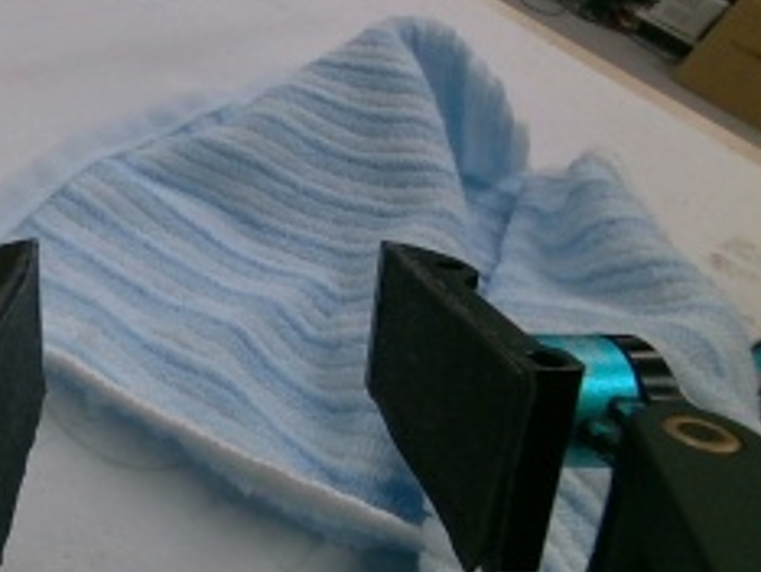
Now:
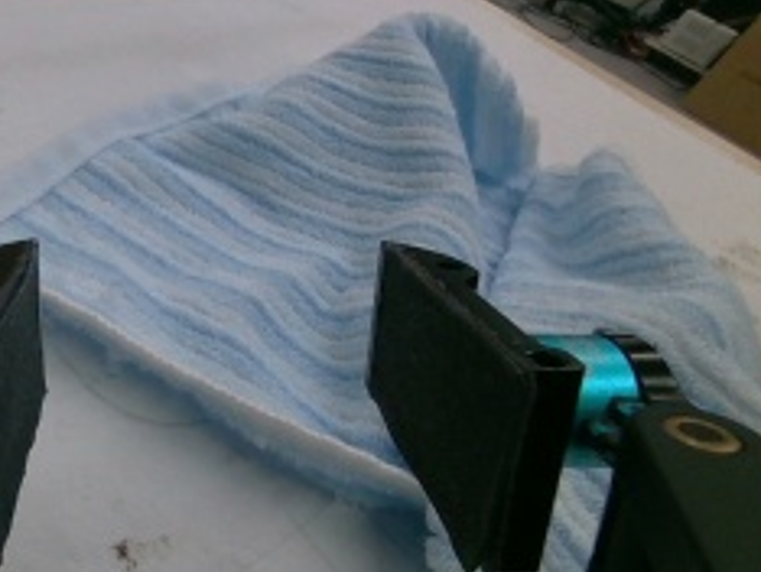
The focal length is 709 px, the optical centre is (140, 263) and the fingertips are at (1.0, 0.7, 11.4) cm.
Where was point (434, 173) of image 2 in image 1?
[421, 188]
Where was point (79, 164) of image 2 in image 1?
[56, 188]
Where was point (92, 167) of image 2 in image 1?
[70, 192]
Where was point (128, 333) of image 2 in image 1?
[106, 376]
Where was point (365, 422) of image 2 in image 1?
[354, 459]
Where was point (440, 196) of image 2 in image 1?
[428, 213]
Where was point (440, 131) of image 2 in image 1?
[428, 144]
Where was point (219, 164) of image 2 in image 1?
[202, 182]
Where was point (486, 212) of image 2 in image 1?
[476, 221]
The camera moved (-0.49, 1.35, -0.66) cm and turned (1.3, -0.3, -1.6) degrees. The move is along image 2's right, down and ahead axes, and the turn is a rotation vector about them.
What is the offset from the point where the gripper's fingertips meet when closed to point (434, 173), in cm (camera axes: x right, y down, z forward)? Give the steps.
In image 1: (421, 188)
Lens distortion: small
Without the rotation = (421, 188) rotated by (-1.3, 0.3, 1.6) degrees = (426, 212)
Shift in y = 212 − 173 = 39 px
Pixels from centre = 212 − 263 = -51 px
Depth = (focal length × move down − pixels from centre × move ahead) ÷ shift = (709 × 1.35 − (-51) × (-0.66)) ÷ 39 = (957.15 − 33.66) ÷ 39 = 923.49 ÷ 39 = 23.7 cm
Right of the camera = (x − centre x) × depth ÷ focal length = (434 − 140) × 23.7 ÷ 709 = 9.8 cm
Down from the camera = (y − centre y) × depth ÷ focal length = (173 − 263) × 23.7 ÷ 709 = -3.0 cm
From the fingertips = (right, down, depth) − fingertips = (9.8, -3.0, 23.7) − (1.0, 0.7, 11.4) = (8.8, -3.7, 12.3) cm
Between the fingers? no
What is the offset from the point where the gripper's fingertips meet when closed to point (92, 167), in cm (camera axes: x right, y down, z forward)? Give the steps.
In image 1: (70, 192)
Lens distortion: small
Without the rotation = (70, 192) rotated by (-1.3, 0.3, 1.6) degrees = (76, 206)
Shift in y = 206 − 167 = 39 px
Pixels from centre = 206 − 263 = -57 px
Depth = (focal length × move down − pixels from centre × move ahead) ÷ shift = (709 × 1.35 − (-57) × (-0.66)) ÷ 39 = (957.15 − 37.62) ÷ 39 = 919.53 ÷ 39 = 23.6 cm
Right of the camera = (x − centre x) × depth ÷ focal length = (92 − 140) × 23.6 ÷ 709 = -1.6 cm
Down from the camera = (y − centre y) × depth ÷ focal length = (167 − 263) × 23.6 ÷ 709 = -3.2 cm
From the fingertips = (right, down, depth) − fingertips = (-1.6, -3.2, 23.6) − (1.0, 0.7, 11.4) = (-2.6, -3.9, 12.2) cm
Between the fingers? no
